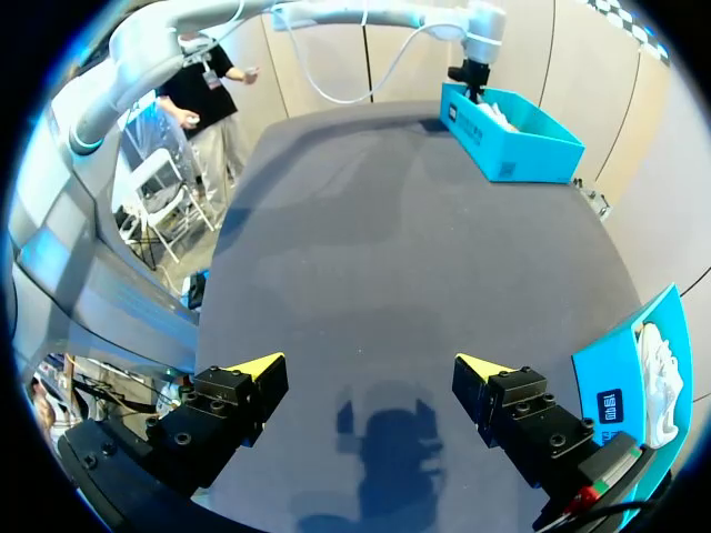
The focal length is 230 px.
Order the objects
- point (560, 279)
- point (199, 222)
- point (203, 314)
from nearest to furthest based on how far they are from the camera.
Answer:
point (560, 279)
point (203, 314)
point (199, 222)

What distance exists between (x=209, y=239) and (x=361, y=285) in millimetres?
1765

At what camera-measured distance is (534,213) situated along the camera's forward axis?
1.355 feet

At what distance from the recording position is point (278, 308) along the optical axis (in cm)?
35.7

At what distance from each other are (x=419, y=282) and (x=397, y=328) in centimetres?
8.1

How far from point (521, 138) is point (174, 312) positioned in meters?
1.024

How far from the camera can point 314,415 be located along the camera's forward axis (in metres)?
0.271

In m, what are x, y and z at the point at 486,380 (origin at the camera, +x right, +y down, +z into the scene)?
(0.048, 0.045, 0.082)

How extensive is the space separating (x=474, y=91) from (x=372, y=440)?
848 mm

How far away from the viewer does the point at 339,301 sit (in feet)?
1.164

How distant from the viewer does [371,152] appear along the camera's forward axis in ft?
1.816

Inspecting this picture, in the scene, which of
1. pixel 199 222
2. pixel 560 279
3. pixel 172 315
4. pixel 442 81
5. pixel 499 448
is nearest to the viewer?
pixel 499 448

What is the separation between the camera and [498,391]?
0.070 meters

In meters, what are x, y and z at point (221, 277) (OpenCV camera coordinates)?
(-0.298, 0.008, 0.400)

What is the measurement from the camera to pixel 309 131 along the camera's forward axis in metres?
0.668

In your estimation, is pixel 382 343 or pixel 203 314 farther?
pixel 203 314

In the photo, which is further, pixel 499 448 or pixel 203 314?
pixel 203 314

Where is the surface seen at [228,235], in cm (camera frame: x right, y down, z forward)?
(-32.2, -8.4, 45.4)

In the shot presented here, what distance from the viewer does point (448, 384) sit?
0.913 feet

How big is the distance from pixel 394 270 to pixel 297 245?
7.32 inches

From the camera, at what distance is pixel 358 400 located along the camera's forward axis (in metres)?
0.280

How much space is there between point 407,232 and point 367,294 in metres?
0.137

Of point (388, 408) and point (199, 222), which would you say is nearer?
point (388, 408)
